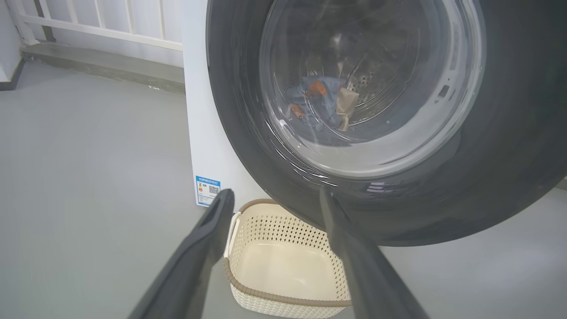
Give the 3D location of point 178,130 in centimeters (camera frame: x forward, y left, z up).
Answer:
(84.6, 41.4, 9.2)

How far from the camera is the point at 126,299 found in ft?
1.35

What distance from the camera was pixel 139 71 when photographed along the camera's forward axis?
98.4 centimetres

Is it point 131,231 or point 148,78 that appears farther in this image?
point 148,78

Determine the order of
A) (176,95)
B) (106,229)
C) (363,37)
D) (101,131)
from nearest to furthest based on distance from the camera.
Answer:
(363,37) → (106,229) → (101,131) → (176,95)

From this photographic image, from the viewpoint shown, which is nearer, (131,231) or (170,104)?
(131,231)

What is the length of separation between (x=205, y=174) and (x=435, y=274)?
25.97 inches

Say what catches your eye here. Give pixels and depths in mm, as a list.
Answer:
- clothes [324, 102]: 456 mm

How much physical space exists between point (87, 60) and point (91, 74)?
0.08 m

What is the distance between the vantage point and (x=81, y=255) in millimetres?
454

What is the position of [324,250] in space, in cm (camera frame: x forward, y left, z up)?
(56.5, -10.6, -25.4)

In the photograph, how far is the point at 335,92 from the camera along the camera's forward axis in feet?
1.48

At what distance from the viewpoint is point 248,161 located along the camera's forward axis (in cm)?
41.9

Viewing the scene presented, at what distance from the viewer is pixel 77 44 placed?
3.576 ft

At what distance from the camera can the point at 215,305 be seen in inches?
17.16

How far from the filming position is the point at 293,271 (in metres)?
0.53

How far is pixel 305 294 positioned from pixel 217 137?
15.92 inches

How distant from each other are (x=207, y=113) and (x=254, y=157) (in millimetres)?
131
